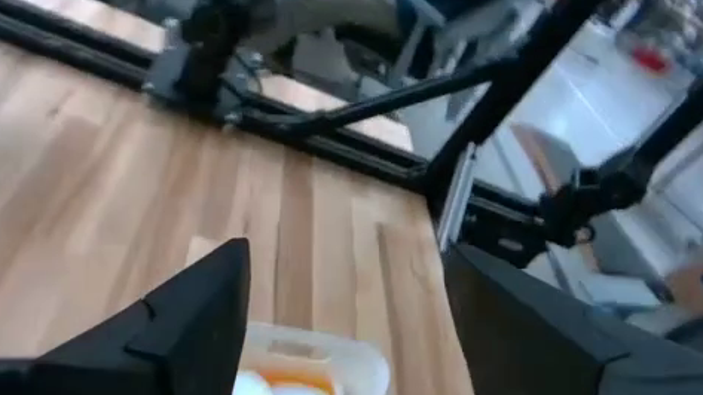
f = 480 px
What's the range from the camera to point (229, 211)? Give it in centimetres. Somewhere near 52.3 cm.
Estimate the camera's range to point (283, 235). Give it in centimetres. 53.8 cm, roughly.
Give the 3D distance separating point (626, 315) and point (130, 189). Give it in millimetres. I'd say 1370 mm.
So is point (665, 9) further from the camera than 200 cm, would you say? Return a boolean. True
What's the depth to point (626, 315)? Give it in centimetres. Approximately 138.1 cm.
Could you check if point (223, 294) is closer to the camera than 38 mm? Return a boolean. False
